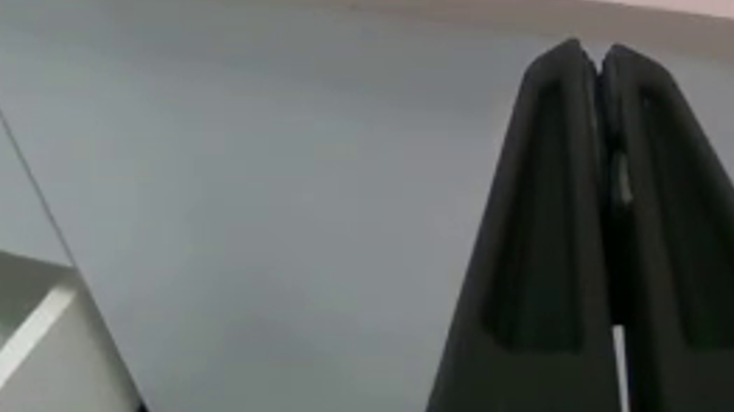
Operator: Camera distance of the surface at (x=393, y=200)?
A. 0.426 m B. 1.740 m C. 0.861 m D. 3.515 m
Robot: A
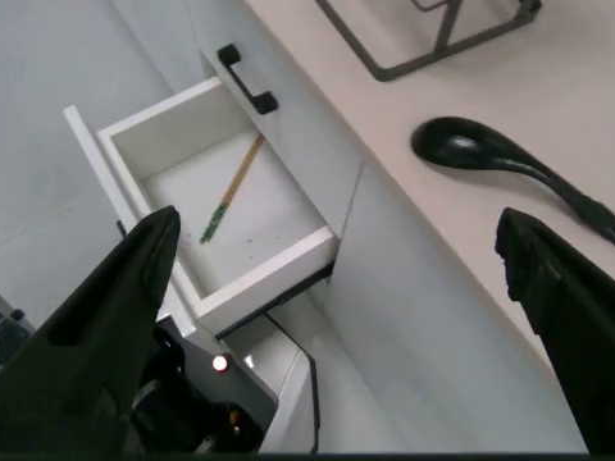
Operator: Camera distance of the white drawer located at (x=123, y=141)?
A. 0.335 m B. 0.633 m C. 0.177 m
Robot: B
